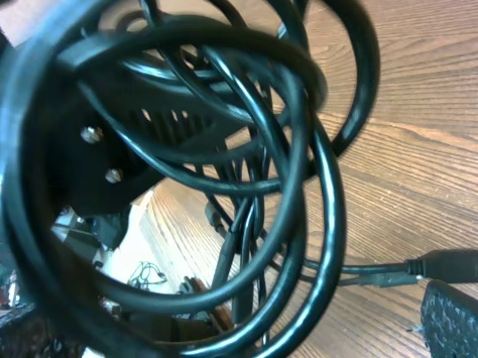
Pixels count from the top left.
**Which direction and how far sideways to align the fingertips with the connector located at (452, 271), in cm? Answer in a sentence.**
The lateral move that lines the hand up with the connector located at (452, 271) is 16.5 centimeters to the right.

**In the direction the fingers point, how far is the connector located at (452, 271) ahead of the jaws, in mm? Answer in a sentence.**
Measured along the approach axis, the fingertips are short of the connector located at (452, 271) by 156 millimeters.

